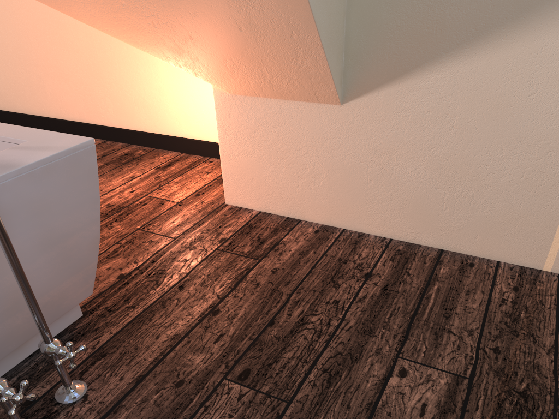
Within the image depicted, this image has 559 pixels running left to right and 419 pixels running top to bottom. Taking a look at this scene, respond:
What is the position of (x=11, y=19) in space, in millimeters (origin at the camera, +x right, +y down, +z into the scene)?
(-1765, -1378, 3188)

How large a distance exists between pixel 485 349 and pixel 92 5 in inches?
71.8

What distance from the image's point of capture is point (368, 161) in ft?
6.31

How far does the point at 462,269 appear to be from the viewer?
185 centimetres

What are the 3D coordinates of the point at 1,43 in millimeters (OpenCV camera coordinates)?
(-1919, -1279, 3344)

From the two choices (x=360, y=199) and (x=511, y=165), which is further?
(x=360, y=199)

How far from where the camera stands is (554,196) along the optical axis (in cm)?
167

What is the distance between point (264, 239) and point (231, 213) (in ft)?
0.99

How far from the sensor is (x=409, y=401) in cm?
133

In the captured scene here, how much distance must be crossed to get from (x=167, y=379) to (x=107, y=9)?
1.35 meters

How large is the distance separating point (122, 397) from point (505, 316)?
4.07ft

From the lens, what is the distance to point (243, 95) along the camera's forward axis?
2.03 meters

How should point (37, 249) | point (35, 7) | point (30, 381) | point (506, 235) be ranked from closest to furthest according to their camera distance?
point (37, 249) < point (30, 381) < point (506, 235) < point (35, 7)

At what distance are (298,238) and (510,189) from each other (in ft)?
2.77

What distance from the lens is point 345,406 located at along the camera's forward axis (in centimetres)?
133

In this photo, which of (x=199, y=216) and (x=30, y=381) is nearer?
(x=30, y=381)

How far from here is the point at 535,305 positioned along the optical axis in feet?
5.43

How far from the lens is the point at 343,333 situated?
157 centimetres

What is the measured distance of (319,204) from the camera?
214 cm

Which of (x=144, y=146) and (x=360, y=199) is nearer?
(x=360, y=199)

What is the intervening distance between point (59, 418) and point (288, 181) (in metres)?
1.28

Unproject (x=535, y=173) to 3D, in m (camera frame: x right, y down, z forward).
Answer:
(0.88, -0.19, 1.66)

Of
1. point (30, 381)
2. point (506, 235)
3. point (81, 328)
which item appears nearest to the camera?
point (30, 381)
